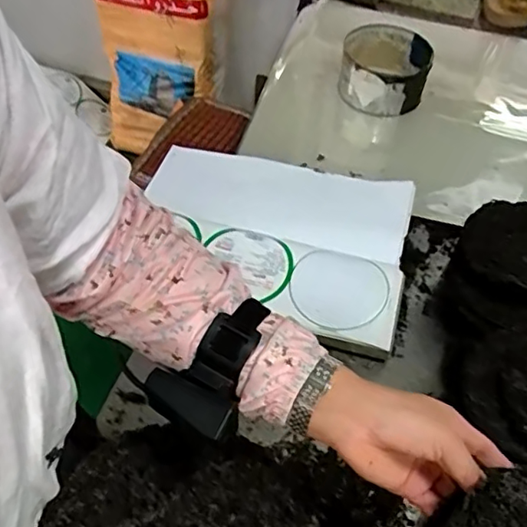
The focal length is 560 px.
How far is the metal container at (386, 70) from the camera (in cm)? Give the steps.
Edge pixels: (340, 69), (431, 69)
True size ~ 19.7 cm
Size in pixels = 431 - 340 = 91 px
Distance from the camera = focal length * true size / size in pixels = 560 * 19.7 / 91 = 121.2 cm
